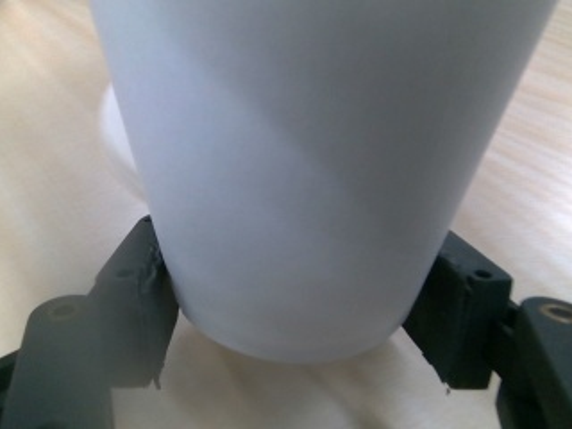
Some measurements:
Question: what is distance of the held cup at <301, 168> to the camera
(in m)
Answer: Close to 0.044m.

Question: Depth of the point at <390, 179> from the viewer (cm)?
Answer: The depth is 4.7cm.

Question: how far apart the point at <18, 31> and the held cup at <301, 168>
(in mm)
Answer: Roughly 235mm.

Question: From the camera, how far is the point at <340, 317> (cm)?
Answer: Estimated at 6.7cm.

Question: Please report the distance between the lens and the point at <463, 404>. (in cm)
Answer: The point at <463, 404> sits about 10.9cm away.

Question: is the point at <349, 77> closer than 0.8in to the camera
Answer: No.

